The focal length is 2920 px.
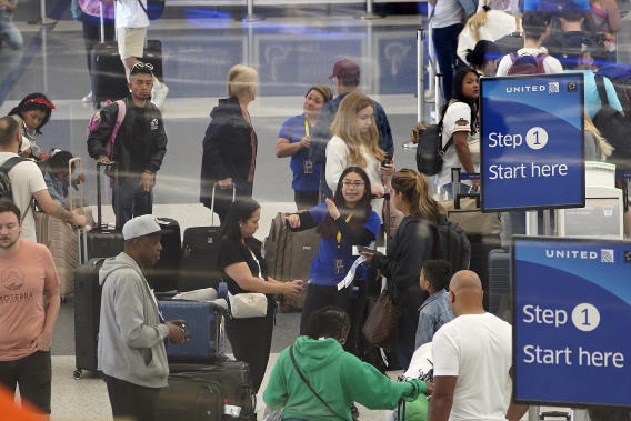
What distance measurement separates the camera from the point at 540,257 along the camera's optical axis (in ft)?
31.6

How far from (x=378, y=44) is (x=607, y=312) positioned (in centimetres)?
2800

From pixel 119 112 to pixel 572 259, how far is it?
10.2 meters

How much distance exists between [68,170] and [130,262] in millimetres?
6380

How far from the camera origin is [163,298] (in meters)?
14.9

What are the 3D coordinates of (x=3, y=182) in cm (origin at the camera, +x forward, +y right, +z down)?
(1693, -181, -16)

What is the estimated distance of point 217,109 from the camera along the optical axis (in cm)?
1941

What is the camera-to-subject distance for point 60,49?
37.4 meters

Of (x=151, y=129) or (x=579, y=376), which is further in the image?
(x=151, y=129)

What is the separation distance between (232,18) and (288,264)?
24.9m

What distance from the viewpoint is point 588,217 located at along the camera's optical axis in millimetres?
15767

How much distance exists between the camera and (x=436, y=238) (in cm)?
1508

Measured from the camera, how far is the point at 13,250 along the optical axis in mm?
13417

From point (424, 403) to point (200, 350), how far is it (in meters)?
1.76

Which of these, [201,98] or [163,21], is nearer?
[201,98]

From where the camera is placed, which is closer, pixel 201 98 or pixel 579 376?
pixel 579 376

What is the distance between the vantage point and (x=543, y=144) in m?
12.5

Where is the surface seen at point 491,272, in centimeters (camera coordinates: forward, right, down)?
(1525, 92, 32)

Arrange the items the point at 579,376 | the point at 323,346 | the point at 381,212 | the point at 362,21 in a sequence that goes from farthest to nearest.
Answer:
1. the point at 362,21
2. the point at 381,212
3. the point at 323,346
4. the point at 579,376

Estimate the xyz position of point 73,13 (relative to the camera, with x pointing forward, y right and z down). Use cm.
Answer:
(4055, -336, -274)

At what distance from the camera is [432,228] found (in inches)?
594

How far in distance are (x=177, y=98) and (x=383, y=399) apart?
19704 mm

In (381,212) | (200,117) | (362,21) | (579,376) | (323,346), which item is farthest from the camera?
(362,21)
